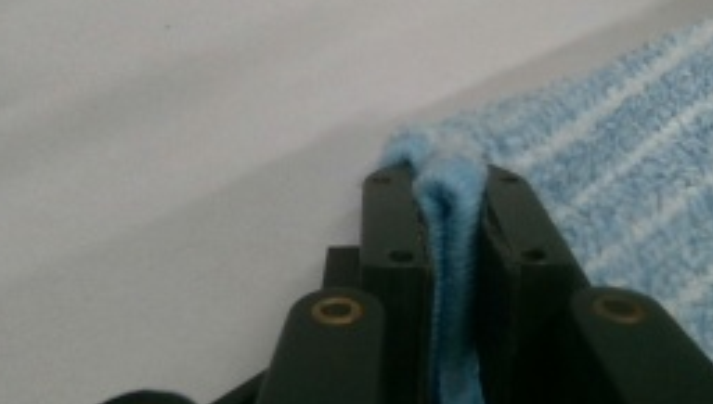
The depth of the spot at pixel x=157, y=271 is 10.9 centimetres.
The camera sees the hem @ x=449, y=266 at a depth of 9.1 centimetres.
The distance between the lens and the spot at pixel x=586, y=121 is 12.4 centimetres.
